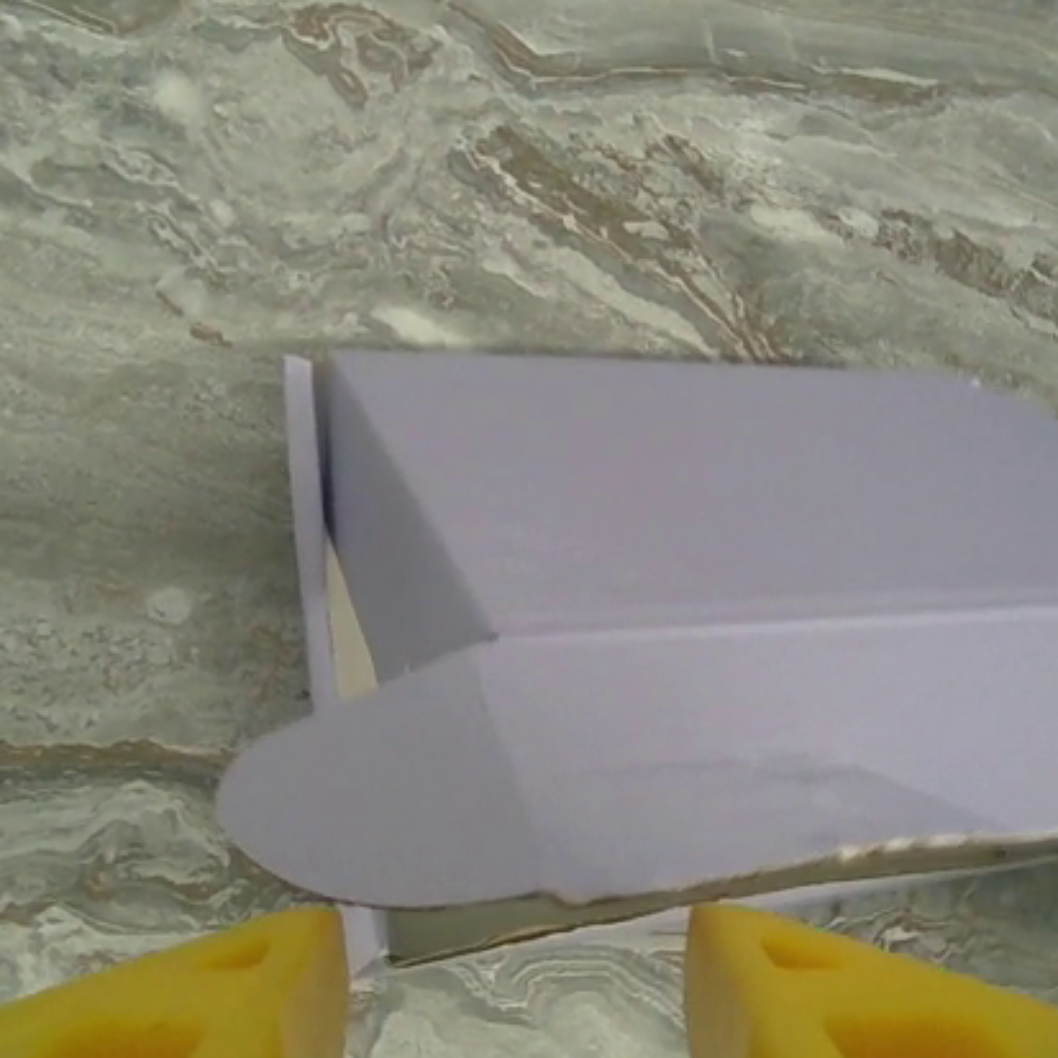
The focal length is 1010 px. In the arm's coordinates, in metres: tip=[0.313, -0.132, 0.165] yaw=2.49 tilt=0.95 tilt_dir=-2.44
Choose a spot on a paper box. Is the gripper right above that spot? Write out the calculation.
Paper box: at (700, 628)
Where the gripper would land: (318, 1037)
Gap right in the image ≈ 0.029 m
Gap up in the image ≈ 0.042 m
Image right, in the arm's axes = (cos(yaw), sin(yaw)) = (cos(2.49), sin(2.49)) = (-0.795, 0.606)
Image up, in the arm's axes = (-sin(yaw), cos(yaw)) = (-0.606, -0.795)
Move = gap right × image right + gap up × image up = 0.029 × (-0.795, 0.606) + 0.042 × (-0.606, -0.795) = (-0.049, -0.016) m
Target = tip + move = (0.313, -0.132) + (-0.049, -0.016) = (0.264, -0.148) m
Distance to move = √((-0.049)² + (-0.016)²) = 0.052 m
Lined up (within 0.02 m)? 0.052 ≥ 0.02, so no
